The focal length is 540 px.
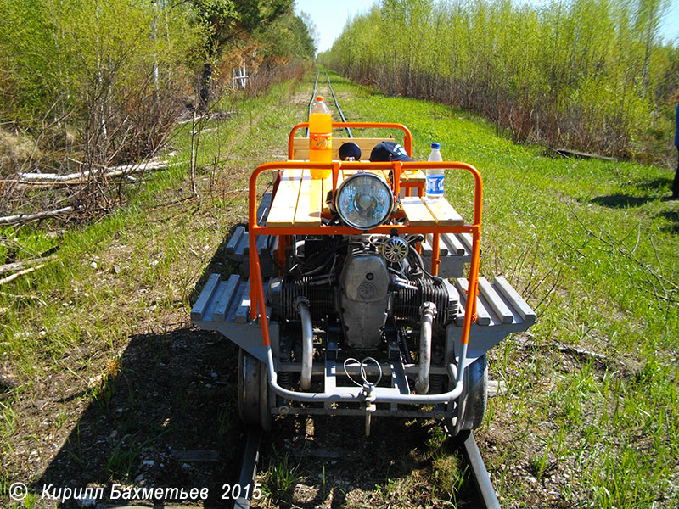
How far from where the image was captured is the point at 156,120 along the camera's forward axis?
8859 mm

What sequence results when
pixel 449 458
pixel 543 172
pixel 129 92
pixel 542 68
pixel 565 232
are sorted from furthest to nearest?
pixel 542 68, pixel 543 172, pixel 129 92, pixel 565 232, pixel 449 458

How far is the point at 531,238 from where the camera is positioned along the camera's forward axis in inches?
270

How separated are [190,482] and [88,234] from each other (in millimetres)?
4233

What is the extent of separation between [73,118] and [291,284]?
6825 millimetres

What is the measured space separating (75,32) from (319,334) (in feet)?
22.7

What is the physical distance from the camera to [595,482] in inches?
122

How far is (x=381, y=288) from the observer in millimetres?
3141

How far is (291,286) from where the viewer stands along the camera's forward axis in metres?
3.38

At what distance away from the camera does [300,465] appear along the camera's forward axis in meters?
3.26

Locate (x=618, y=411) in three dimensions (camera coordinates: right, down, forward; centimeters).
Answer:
(193, 109, 377)

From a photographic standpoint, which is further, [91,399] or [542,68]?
[542,68]

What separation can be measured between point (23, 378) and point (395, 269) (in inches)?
112

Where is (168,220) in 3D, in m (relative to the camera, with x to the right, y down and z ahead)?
(-2.28, -0.45, 7.23)

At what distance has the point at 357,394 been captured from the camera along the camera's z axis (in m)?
2.98

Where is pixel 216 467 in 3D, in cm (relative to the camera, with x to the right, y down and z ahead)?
(-73, 127, 323)

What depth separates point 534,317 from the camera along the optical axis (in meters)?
3.33

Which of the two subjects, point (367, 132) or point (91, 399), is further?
point (367, 132)

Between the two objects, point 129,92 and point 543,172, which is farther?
point 543,172

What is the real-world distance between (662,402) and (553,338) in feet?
3.30

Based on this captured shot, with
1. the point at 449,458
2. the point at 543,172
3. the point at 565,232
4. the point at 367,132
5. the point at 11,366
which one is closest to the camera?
the point at 449,458

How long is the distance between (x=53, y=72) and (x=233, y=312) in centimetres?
700

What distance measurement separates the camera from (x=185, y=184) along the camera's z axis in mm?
9078
